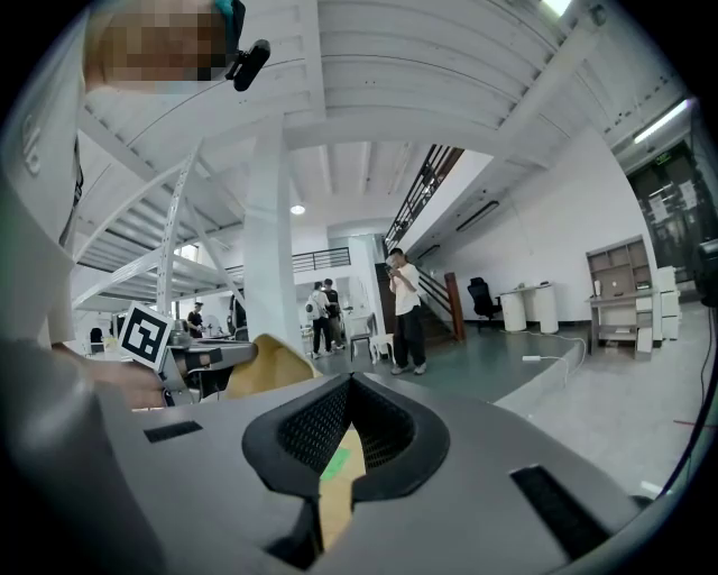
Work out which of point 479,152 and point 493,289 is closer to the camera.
Of point 479,152 and point 493,289, nearest the camera position is point 479,152.
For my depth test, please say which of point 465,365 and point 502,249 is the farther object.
Of point 465,365 and point 502,249, the one farther from the camera is point 502,249.
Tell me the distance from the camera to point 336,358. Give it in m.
The depth at point 336,358 is 3.22 m.
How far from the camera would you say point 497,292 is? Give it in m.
Point 497,292 is at a depth of 3.05 m.
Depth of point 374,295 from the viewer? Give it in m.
From the viewpoint of this photo, point 374,295 is 2.86 m away.
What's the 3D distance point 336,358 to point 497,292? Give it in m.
As the crow flies, point 336,358 to point 497,292 is 3.71 m.
